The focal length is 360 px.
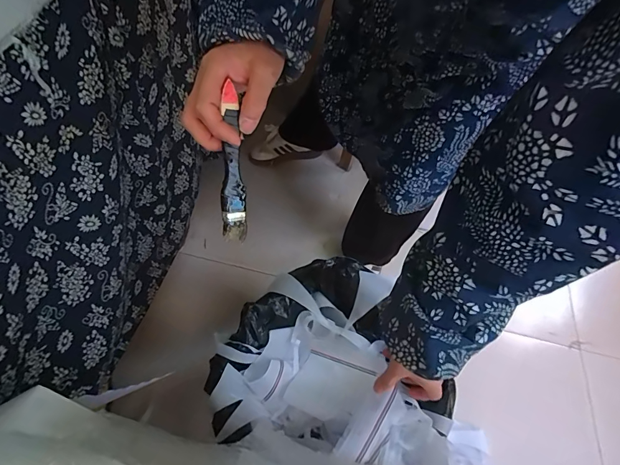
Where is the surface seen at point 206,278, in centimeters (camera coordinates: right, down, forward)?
(-30.7, 13.5, 104.9)

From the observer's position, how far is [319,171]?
4.036 ft

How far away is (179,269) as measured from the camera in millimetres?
1006

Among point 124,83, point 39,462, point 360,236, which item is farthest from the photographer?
point 360,236

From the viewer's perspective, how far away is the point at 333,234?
3.643 feet

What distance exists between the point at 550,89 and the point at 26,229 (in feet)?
1.768

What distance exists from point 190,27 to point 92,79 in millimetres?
289

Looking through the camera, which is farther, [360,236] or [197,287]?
[197,287]

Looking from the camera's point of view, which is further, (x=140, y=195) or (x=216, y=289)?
(x=216, y=289)

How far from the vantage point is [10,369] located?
0.434 m

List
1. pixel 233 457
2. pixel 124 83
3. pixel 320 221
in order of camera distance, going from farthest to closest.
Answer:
1. pixel 320 221
2. pixel 124 83
3. pixel 233 457

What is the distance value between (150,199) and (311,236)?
526 millimetres

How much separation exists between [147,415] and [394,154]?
0.764m

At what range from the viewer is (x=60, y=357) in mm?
548

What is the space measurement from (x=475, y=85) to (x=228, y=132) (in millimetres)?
375

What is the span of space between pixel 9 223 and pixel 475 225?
0.495m

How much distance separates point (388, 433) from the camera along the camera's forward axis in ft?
1.619

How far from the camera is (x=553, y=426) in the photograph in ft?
3.013

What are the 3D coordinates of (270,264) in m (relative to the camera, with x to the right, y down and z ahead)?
(-0.125, 0.100, 1.112)

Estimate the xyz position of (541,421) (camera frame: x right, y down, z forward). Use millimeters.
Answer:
(555, 458, 928)

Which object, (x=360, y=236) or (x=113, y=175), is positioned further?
(x=360, y=236)

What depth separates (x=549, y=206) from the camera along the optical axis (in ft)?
0.929

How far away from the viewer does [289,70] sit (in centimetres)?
35.0
